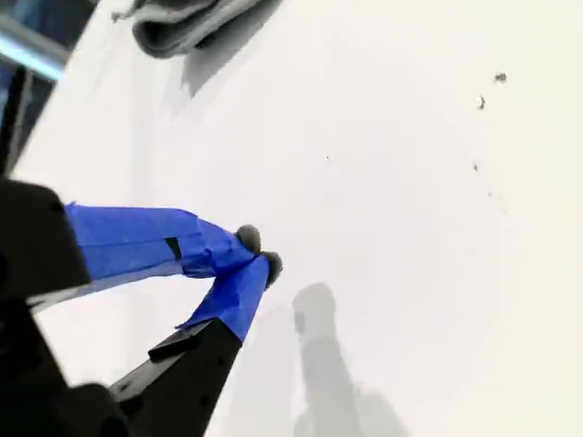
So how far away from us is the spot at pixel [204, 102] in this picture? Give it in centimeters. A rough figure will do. 26 cm
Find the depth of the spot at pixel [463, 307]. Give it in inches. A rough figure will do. 5 in
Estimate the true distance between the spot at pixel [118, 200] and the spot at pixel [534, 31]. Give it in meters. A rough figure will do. 0.28 m
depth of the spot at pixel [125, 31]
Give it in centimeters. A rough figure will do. 44 cm
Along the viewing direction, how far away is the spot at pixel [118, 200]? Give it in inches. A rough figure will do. 12 in
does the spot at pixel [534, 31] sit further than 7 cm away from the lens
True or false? True
